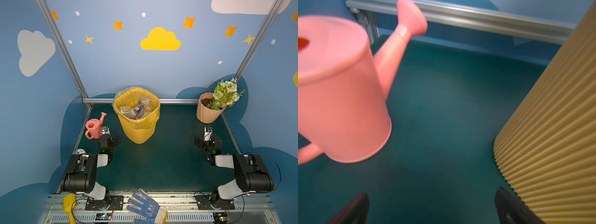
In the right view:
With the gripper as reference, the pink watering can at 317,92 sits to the left.
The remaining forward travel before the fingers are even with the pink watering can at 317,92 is 0.9 in.
